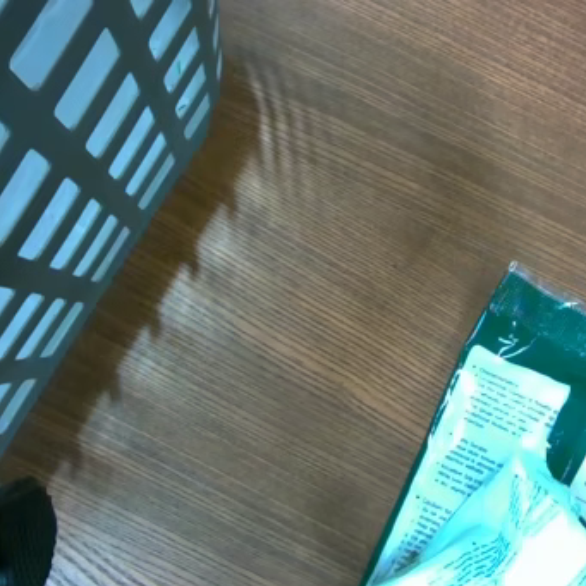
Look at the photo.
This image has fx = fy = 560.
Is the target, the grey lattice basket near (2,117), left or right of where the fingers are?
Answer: left
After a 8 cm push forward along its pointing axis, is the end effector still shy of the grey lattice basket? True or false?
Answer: False
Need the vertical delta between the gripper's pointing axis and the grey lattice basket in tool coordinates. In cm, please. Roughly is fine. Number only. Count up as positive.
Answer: +6
